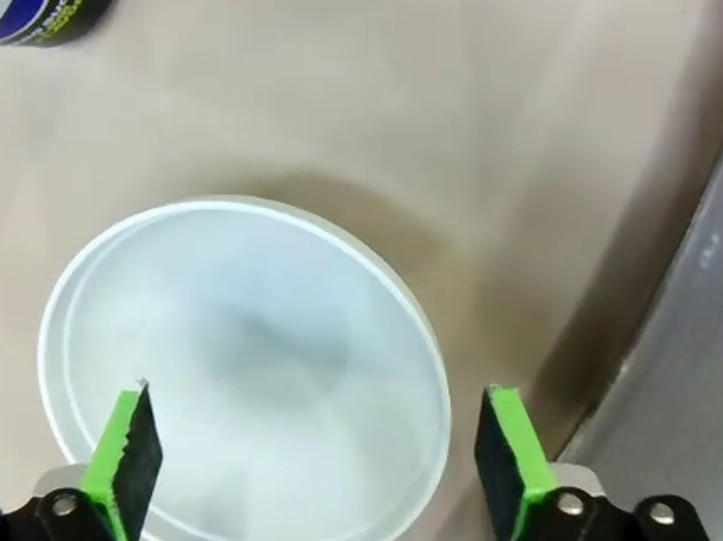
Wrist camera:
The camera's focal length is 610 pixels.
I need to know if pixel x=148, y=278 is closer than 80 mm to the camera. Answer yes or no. no
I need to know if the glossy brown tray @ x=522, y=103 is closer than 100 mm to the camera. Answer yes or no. no
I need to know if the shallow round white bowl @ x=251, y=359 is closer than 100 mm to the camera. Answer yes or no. no
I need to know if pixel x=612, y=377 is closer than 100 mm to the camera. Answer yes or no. no
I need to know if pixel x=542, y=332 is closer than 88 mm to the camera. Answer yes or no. no
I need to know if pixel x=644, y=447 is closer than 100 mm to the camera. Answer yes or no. no
